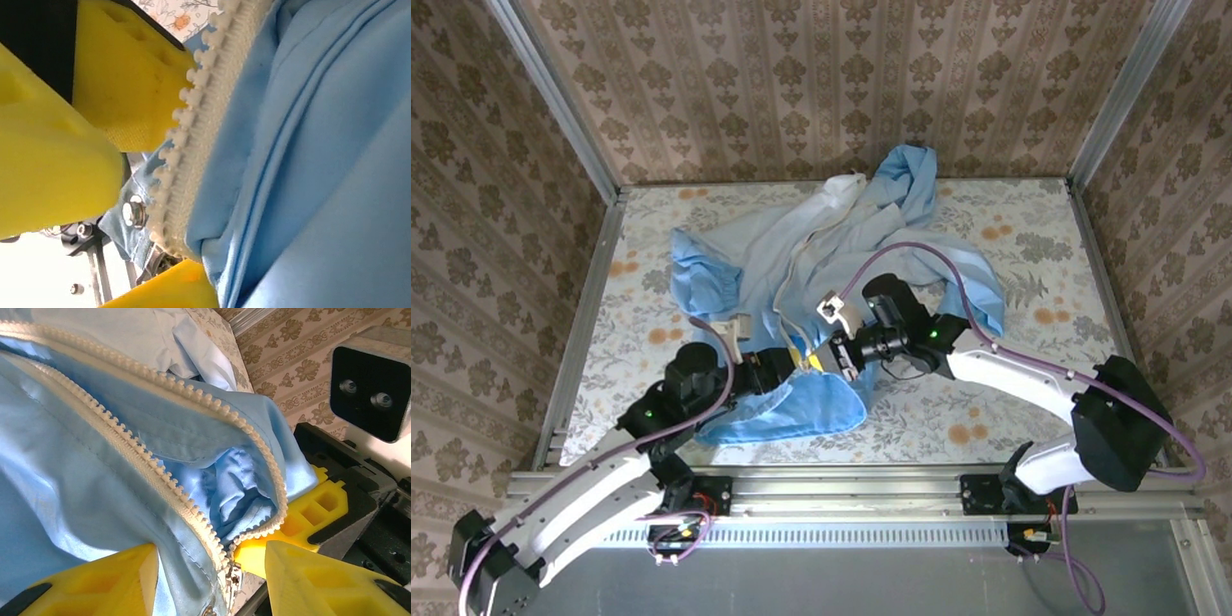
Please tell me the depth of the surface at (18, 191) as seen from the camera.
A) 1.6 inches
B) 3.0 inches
B
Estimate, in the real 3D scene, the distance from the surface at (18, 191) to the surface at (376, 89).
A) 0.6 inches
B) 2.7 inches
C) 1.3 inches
B
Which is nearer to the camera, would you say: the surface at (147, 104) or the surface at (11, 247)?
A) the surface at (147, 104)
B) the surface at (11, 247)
A
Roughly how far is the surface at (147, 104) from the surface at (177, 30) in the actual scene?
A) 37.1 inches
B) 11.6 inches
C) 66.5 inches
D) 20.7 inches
B
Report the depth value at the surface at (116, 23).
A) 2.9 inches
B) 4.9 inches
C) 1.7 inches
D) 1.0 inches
B
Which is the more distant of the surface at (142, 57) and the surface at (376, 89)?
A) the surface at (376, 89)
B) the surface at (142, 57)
B
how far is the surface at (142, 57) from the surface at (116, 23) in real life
0.6 inches.
